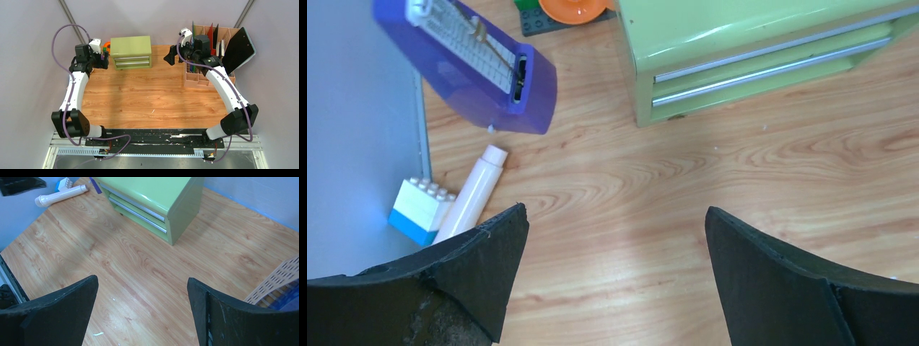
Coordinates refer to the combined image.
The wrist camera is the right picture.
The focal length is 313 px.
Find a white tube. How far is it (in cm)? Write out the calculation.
Location: (474, 192)
Opposite edges: (460, 192), (485, 206)
Apparent span = √((485 − 460)² + (206 − 192)²) = 29 px
Actual span ≈ 3.2 cm
Distance = focal length × actual span / apparent span = 313 × 3.2 / 29 = 34.5 cm
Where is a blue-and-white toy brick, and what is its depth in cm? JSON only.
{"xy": [419, 210], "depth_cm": 36.4}
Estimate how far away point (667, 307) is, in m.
0.362
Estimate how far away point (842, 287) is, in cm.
6.1
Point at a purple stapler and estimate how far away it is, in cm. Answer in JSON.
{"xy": [473, 68], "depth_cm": 27.6}
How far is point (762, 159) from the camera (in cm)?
37.3
